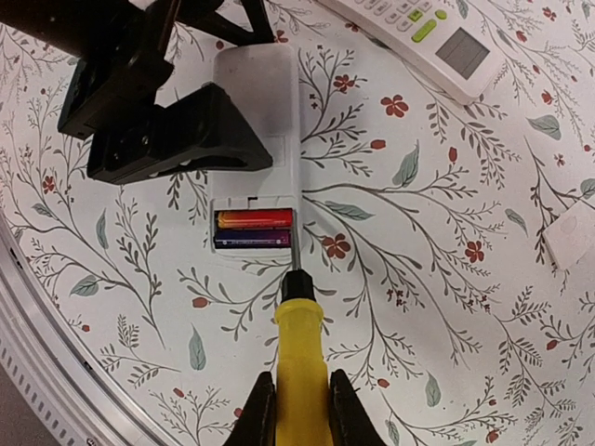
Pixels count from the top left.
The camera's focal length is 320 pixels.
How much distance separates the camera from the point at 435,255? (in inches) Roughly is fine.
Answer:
Maybe 7 inches.
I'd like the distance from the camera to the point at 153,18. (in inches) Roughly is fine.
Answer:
Approximately 3 inches.
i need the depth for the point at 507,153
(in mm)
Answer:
It's about 178 millimetres away.
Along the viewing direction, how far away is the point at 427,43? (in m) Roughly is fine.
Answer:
The camera is 0.17 metres from the point at 427,43.
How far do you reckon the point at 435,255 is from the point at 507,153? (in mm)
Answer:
Approximately 87 millimetres.
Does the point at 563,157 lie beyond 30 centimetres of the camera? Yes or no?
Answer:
no
